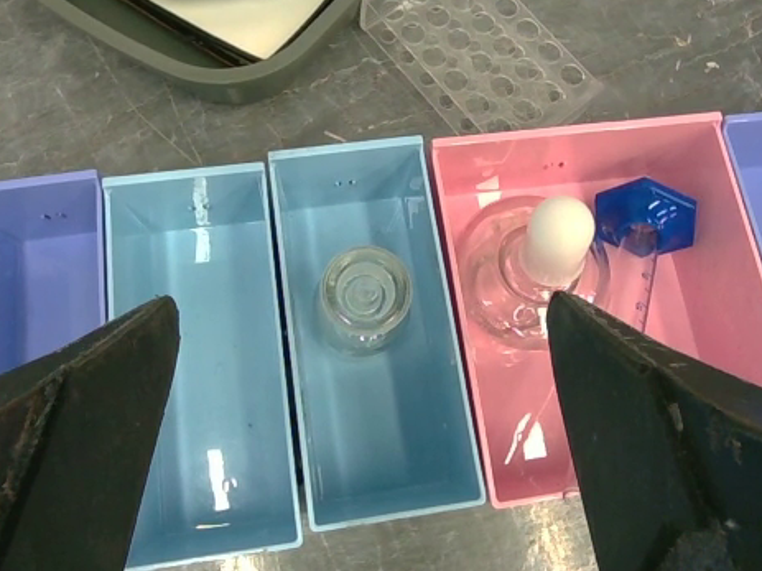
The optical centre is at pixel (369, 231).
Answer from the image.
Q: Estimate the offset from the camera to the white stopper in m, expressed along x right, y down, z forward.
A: 0.077, 0.002, 0.261
